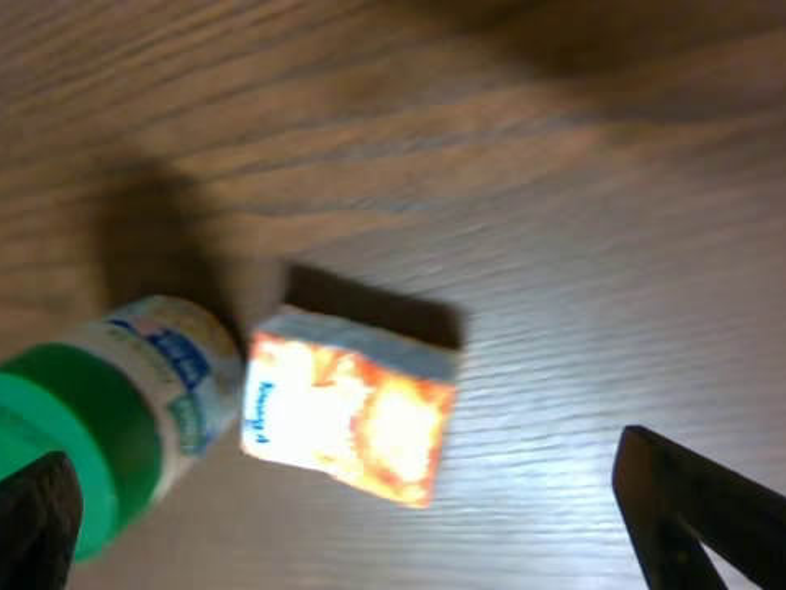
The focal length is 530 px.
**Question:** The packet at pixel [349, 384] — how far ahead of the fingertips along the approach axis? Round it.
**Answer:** 8 cm

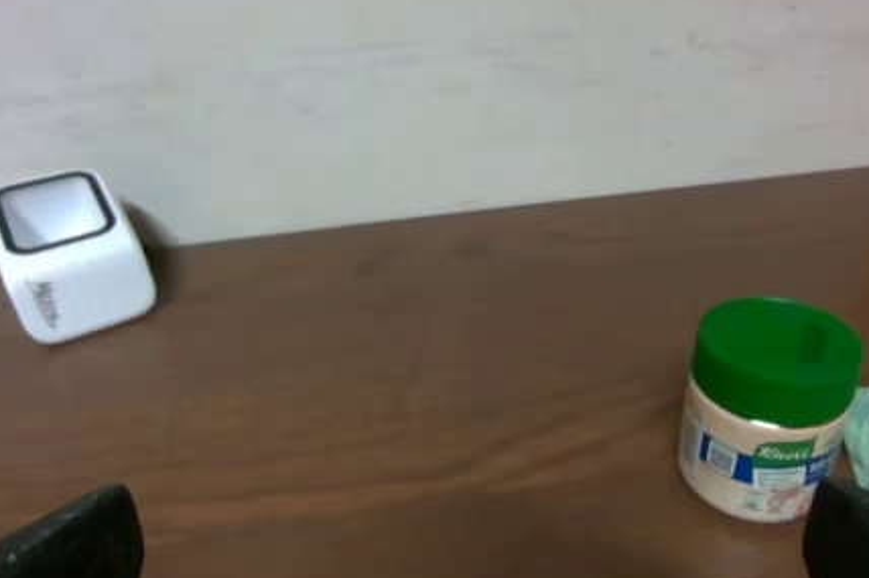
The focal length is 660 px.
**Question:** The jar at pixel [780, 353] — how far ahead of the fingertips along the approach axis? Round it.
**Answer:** 16 cm

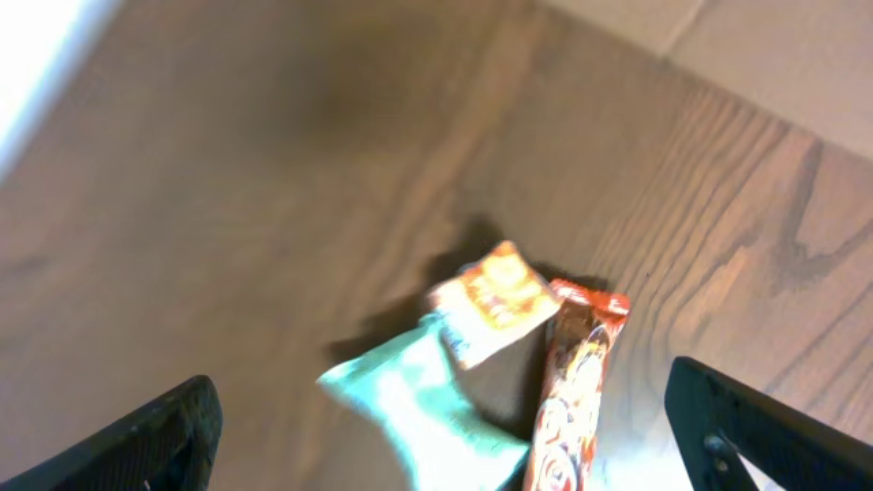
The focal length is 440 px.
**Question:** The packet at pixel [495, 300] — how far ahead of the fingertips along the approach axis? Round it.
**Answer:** 17 cm

